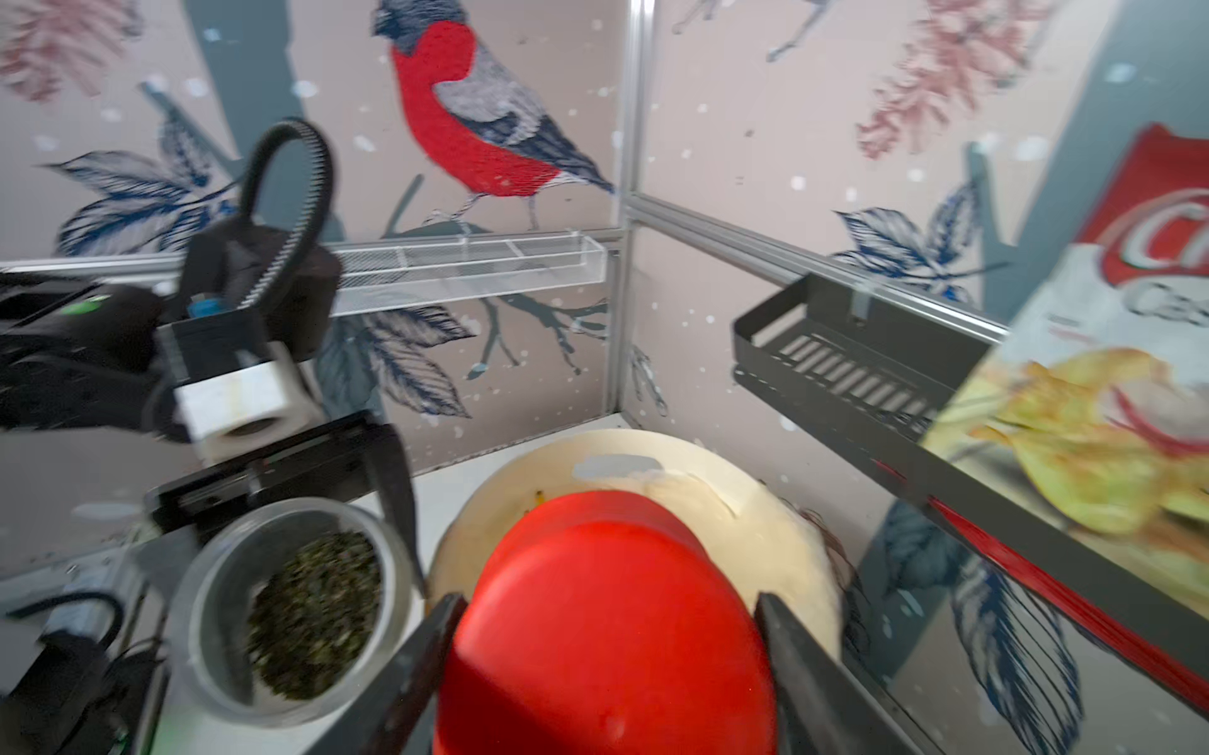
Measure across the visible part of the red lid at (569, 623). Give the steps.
Actual span ≈ 5.4 cm
Edge pixels: (460, 623), (754, 623)
Apparent span = 754 - 460 = 294 px
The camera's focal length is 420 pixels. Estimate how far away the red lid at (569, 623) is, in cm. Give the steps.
Distance = focal length · actual span / apparent span = 420 · 5.4 / 294 = 7.7 cm
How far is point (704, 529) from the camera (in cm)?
39.8
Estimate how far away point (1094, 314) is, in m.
0.27
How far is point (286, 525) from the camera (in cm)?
19.2
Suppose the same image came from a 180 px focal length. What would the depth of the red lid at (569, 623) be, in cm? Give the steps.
Distance = focal length · actual span / apparent span = 180 · 5.4 / 294 = 3.3 cm
